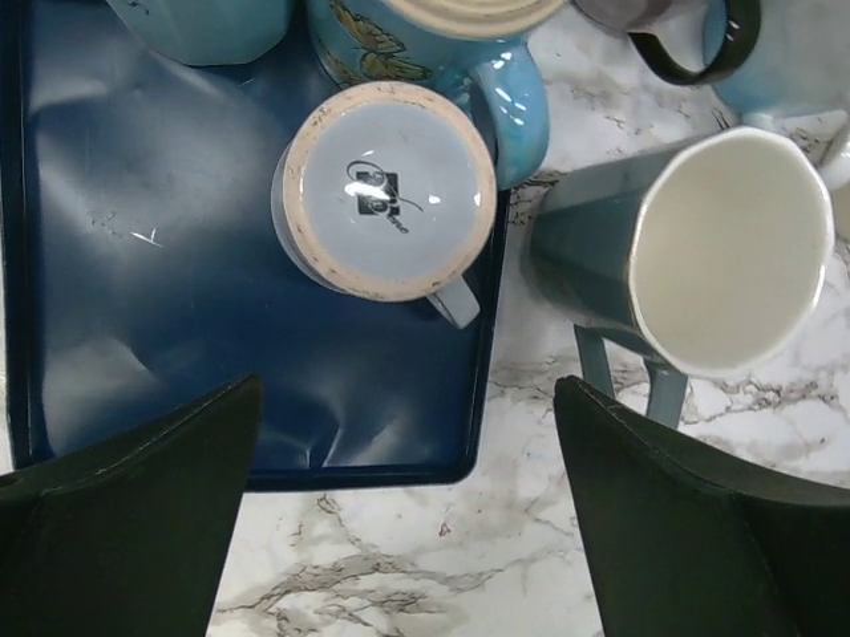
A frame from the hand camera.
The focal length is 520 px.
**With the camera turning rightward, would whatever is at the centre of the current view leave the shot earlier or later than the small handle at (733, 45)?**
Earlier

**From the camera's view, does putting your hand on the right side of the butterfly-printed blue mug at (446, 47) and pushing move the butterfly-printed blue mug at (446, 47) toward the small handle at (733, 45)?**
No

